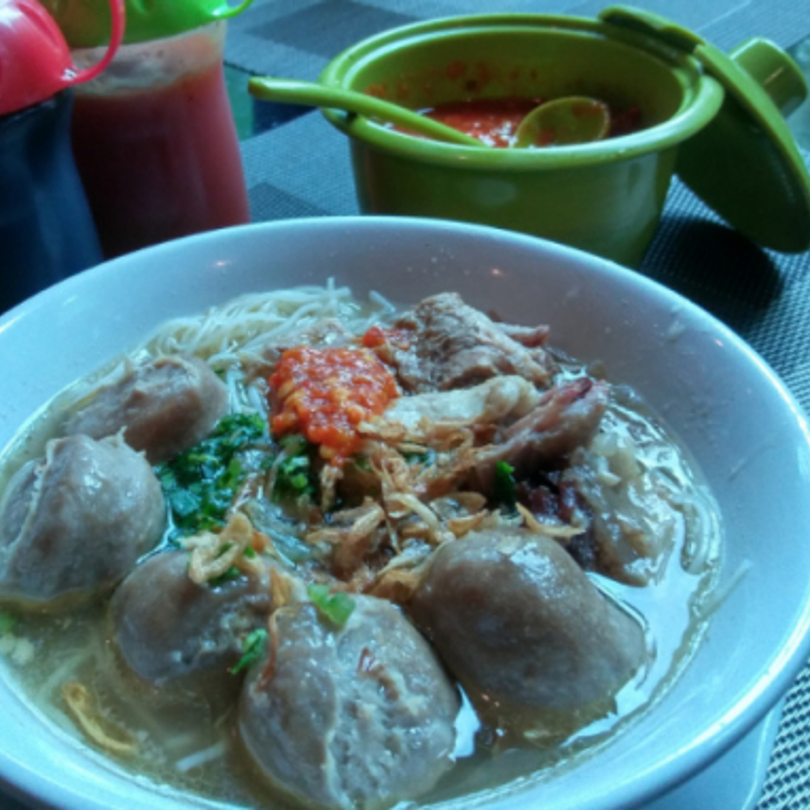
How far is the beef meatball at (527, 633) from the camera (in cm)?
19.5
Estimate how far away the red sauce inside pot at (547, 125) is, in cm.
39.3
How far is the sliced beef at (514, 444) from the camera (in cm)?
23.9
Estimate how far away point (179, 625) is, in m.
0.203
